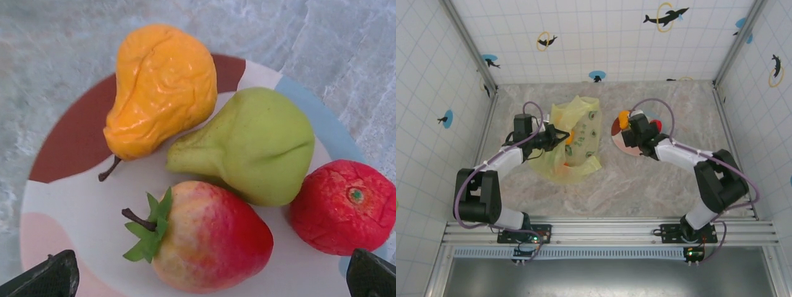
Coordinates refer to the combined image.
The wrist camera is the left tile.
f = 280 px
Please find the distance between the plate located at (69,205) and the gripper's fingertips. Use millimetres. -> Distance is 121 millimetres.
